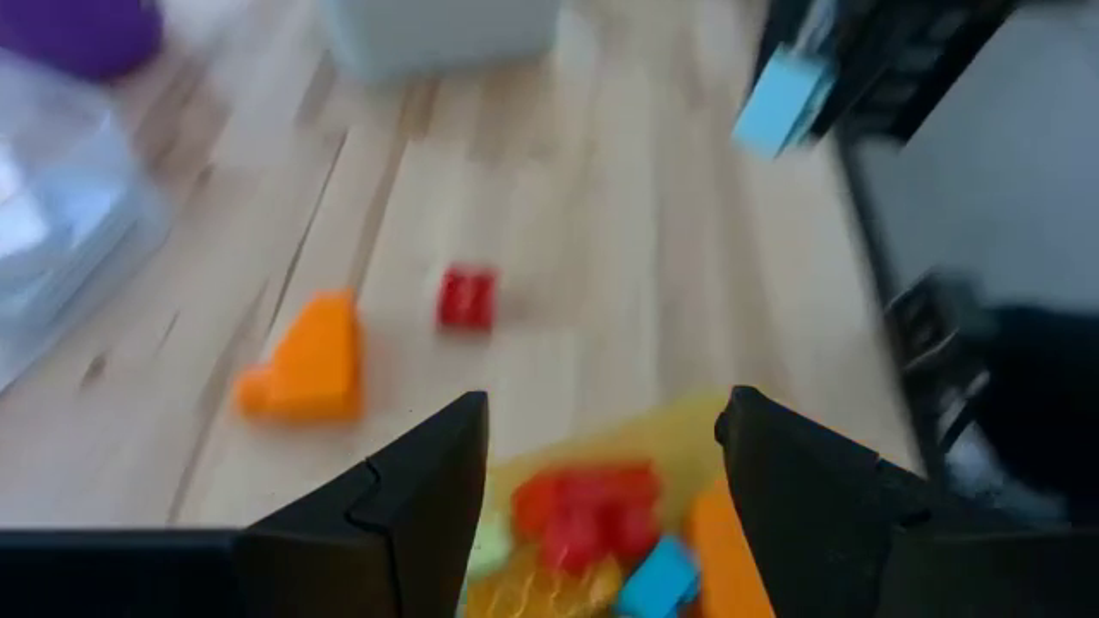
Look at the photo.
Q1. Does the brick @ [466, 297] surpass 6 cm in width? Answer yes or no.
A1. No.

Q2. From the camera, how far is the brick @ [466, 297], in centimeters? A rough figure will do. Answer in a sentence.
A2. The z-distance from the camera to the brick @ [466, 297] is 31 cm.

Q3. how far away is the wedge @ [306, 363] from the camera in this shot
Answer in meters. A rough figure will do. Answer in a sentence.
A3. Seen from the camera, the wedge @ [306, 363] lies at a depth of 0.27 m.

